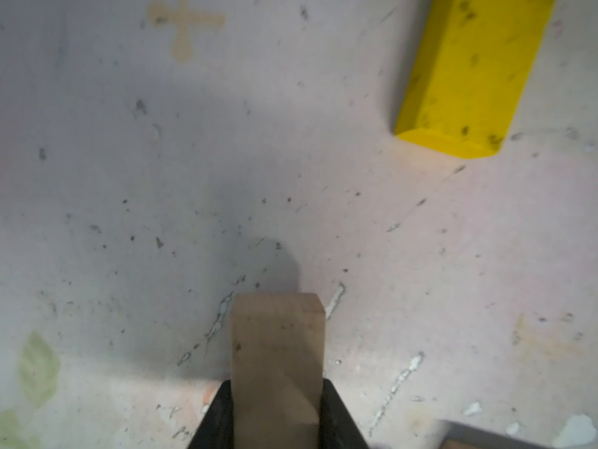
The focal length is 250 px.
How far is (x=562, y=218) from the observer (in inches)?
4.12

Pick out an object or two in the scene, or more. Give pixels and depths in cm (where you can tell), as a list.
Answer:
- worktop (120, 195): 8.2 cm
- tan block (276, 342)

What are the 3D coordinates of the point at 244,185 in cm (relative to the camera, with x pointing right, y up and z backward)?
(-1.9, 1.2, -8.7)

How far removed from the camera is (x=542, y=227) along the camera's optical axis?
0.104 metres

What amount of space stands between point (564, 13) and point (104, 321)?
0.186 metres

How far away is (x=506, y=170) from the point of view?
0.099 metres

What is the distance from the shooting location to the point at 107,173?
0.263 feet

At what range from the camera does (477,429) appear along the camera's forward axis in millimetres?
114

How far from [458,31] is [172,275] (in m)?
0.115

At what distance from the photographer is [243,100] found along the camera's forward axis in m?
0.084

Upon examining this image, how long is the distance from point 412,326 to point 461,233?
0.038 metres

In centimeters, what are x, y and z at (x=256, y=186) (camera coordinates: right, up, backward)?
(-1.5, 1.2, -8.8)

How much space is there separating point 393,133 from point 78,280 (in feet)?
0.401

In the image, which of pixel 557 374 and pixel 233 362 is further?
pixel 557 374

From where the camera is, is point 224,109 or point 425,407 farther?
point 425,407

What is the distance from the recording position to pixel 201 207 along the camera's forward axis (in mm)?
86

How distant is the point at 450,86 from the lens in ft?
0.267
